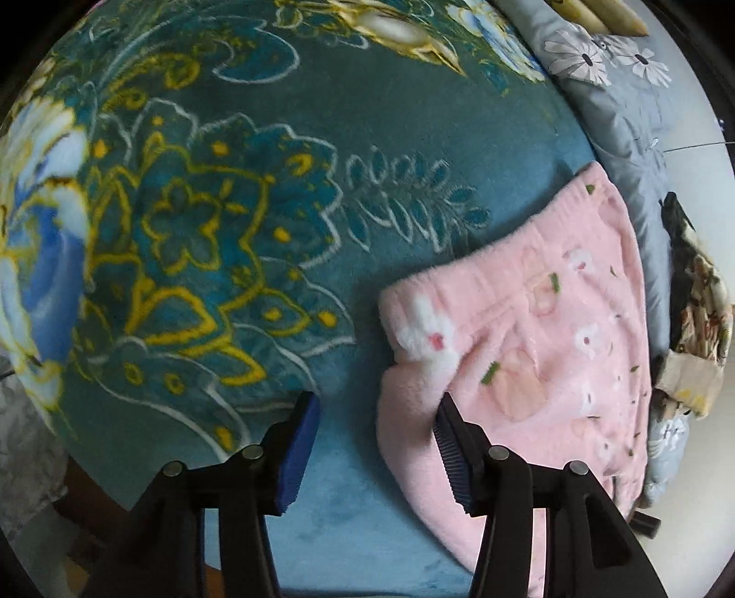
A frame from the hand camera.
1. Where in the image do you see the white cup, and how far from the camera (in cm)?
not in the image
